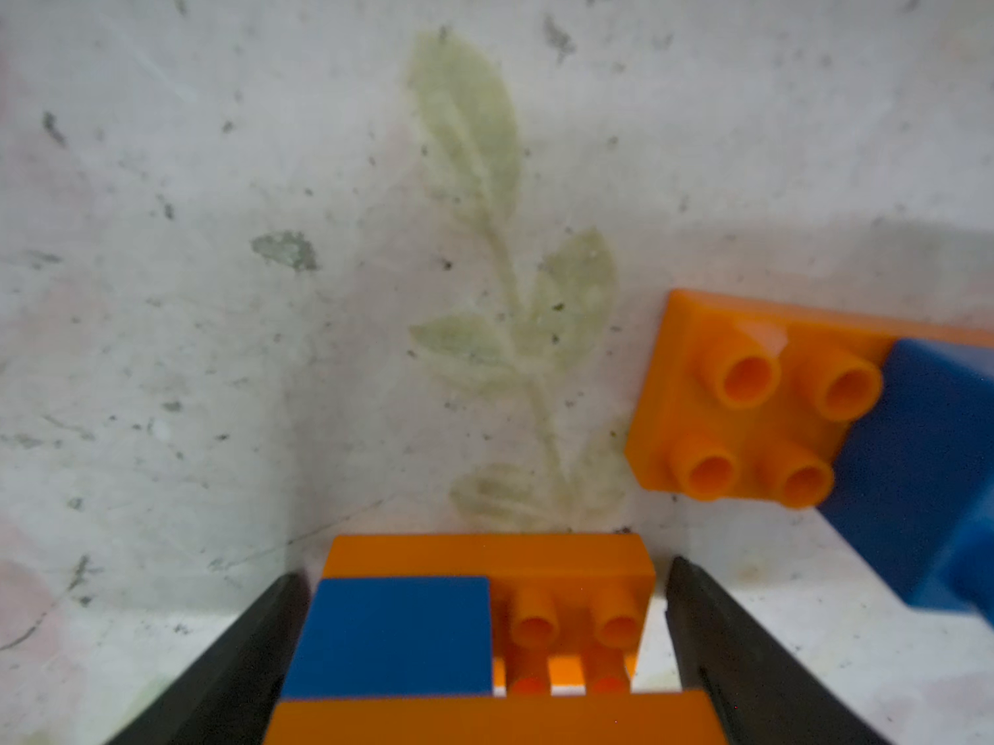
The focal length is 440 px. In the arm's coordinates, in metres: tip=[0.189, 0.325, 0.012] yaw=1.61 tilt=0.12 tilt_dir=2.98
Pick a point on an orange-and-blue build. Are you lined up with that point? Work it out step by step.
Orange-and-blue build: at (571, 556)
Going straight down, the gripper lands at: (488, 594)
Error right in the picture ≈ 0.016 m
Error up in the picture ≈ 0.013 m
Picture right, in the arm's axes = (cos(yaw), sin(yaw)) = (cos(1.61), sin(1.61)) = (-0.039, 0.999)
Picture up, in the arm's axes = (-sin(yaw), cos(yaw)) = (-0.999, -0.039)
Move = error right × picture right + error up × picture up = 0.016 × (-0.039, 0.999) + 0.013 × (-0.999, -0.039) = (-0.014, 0.015) m
Target = tip + move = (0.189, 0.325) + (-0.014, 0.015) = (0.175, 0.340) m
Length of the move = √((-0.014)² + 0.015²) = 0.021 m
Lined up (within 0.02 m)? 0.021 ≥ 0.02, so no
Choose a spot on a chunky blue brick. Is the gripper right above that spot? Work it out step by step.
Chunky blue brick: at (967, 476)
Going straight down, the gripper lands at: (488, 594)
Error right in the picture ≈ 0.060 m
Error up in the picture ≈ 0.046 m
Picture right, in the arm's axes = (cos(yaw), sin(yaw)) = (cos(1.61), sin(1.61)) = (-0.039, 0.999)
Picture up, in the arm's axes = (-sin(yaw), cos(yaw)) = (-0.999, -0.039)
Move = error right × picture right + error up × picture up = 0.060 × (-0.039, 0.999) + 0.046 × (-0.999, -0.039) = (-0.048, 0.058) m
Target = tip + move = (0.189, 0.325) + (-0.048, 0.058) = (0.141, 0.383) m
Length of the move = √((-0.048)² + 0.058²) = 0.075 m
Lined up (within 0.02 m)? 0.075 ≥ 0.02, so no
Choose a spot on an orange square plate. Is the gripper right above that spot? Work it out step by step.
Orange square plate: at (742, 420)
Going straight down, the gripper lands at: (488, 594)
Error right in the picture ≈ 0.040 m
Error up in the picture ≈ 0.045 m
Picture right, in the arm's axes = (cos(yaw), sin(yaw)) = (cos(1.61), sin(1.61)) = (-0.039, 0.999)
Picture up, in the arm's axes = (-sin(yaw), cos(yaw)) = (-0.999, -0.039)
Move = error right × picture right + error up × picture up = 0.040 × (-0.039, 0.999) + 0.045 × (-0.999, -0.039) = (-0.047, 0.038) m
Target = tip + move = (0.189, 0.325) + (-0.047, 0.038) = (0.142, 0.363) m
Length of the move = √((-0.047)² + 0.038²) = 0.060 m
Lined up (within 0.02 m)? 0.060 ≥ 0.02, so no
